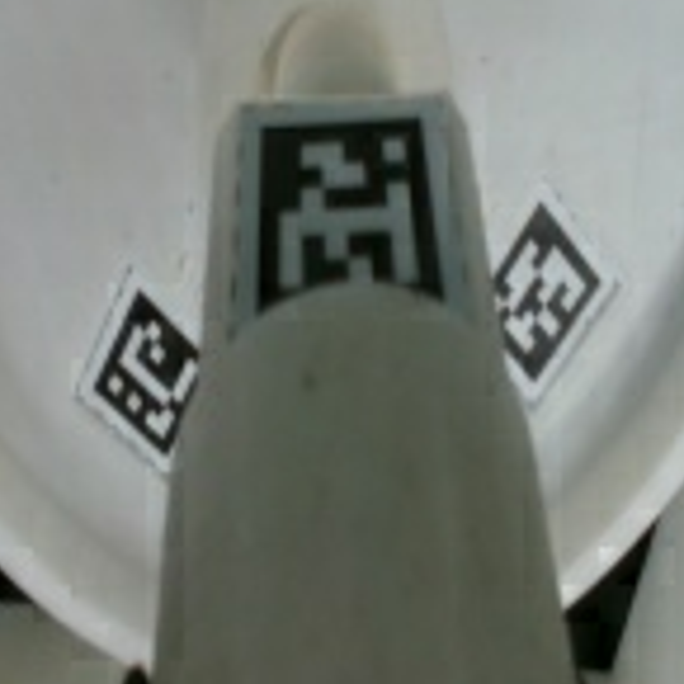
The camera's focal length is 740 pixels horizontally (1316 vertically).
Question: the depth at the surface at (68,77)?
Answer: 0.143 meters

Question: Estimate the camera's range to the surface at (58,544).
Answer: 0.174 meters

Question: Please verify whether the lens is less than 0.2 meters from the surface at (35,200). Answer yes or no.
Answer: yes

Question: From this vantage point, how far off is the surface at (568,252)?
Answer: 0.165 meters

